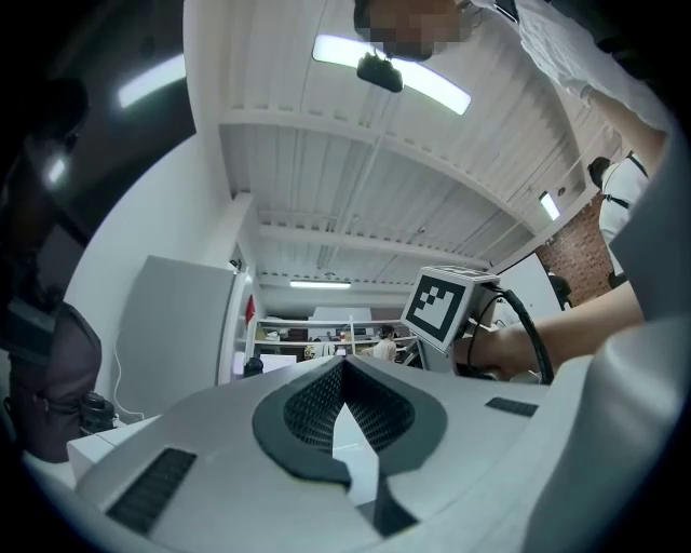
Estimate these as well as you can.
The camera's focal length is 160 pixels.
range to pixel (338, 133) (feet) = 4
pixel (328, 210) vs pixel (351, 260) farther = pixel (351, 260)
pixel (360, 317) distance from viewpoint (feet) = 17
closer: pixel (212, 338) or pixel (496, 253) = pixel (212, 338)
3D dist pixel (496, 253) to pixel (328, 210) (feet) = 14
lens-to-pixel (256, 251) distance (feet) = 7
